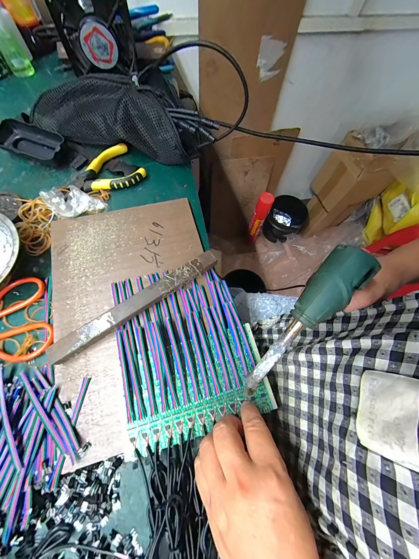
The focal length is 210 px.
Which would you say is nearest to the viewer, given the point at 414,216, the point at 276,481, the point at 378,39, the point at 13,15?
the point at 276,481

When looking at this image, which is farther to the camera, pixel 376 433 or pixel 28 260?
pixel 28 260

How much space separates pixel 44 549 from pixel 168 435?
13.3 cm

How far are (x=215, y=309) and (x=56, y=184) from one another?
0.322m

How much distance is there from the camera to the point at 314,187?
1.011 m

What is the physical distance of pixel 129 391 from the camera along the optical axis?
232 millimetres

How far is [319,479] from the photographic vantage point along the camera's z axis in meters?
0.192

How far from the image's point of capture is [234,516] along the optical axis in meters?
0.149

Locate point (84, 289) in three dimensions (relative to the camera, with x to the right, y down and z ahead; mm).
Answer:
(-161, 13, 272)

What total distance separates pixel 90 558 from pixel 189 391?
15.8 centimetres

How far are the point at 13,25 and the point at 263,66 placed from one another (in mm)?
541

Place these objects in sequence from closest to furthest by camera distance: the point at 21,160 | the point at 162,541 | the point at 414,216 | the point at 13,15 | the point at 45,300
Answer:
the point at 162,541 < the point at 45,300 < the point at 21,160 < the point at 13,15 < the point at 414,216

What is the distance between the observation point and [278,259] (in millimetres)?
1149

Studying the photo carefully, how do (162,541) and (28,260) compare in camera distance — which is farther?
(28,260)

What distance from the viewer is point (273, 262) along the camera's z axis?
3.730ft

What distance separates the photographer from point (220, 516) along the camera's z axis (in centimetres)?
15.6

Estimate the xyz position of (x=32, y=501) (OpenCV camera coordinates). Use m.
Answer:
(-0.164, 0.206, 0.197)

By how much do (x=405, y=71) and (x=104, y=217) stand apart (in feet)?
3.374

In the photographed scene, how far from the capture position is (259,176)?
2.934 ft

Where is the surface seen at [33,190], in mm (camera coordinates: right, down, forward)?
(-274, -139, 329)

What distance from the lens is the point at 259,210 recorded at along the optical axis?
90.4cm

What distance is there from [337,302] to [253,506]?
0.171 metres

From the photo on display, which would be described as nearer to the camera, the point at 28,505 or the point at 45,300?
the point at 28,505
